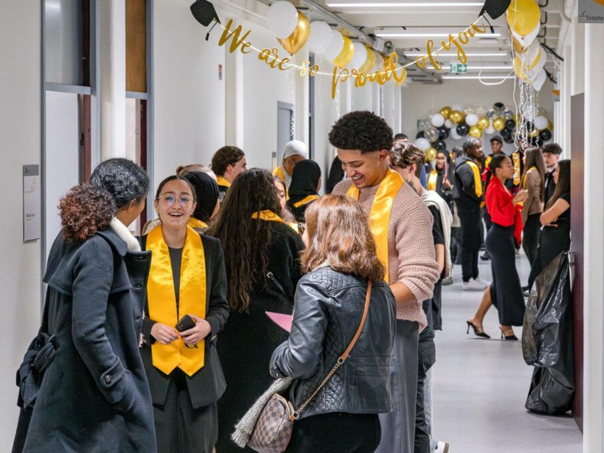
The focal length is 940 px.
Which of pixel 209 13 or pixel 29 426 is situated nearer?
pixel 29 426

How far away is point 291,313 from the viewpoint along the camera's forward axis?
3.81m

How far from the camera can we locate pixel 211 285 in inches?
144

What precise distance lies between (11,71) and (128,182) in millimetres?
1306

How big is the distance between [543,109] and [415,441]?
19303 millimetres

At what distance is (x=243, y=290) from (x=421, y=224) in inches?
36.6

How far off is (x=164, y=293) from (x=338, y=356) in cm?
109

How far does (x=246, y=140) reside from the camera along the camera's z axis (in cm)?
903

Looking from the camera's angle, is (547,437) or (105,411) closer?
(105,411)

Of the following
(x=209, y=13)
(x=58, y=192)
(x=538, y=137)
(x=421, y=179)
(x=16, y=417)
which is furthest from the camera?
(x=538, y=137)

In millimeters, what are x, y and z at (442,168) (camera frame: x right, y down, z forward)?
(2294, -953, 15269)

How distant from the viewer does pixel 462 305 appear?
10.3 metres

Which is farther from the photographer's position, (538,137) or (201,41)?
(538,137)

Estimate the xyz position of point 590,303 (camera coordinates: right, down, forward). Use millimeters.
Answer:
(1409, 374, 4563)

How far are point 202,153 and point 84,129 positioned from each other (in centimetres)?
250

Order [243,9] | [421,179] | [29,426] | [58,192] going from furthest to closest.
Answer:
[421,179] > [243,9] > [58,192] > [29,426]

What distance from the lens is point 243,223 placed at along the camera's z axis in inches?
150

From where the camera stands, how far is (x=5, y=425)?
396 centimetres

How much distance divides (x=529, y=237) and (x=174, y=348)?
240 inches

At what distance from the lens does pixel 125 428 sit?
2.88 meters

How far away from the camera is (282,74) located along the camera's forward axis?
36.1 ft

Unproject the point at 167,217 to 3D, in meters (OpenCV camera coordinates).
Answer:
(-0.52, -0.04, 3.64)

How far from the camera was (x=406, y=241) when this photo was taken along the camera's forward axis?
3.19 meters
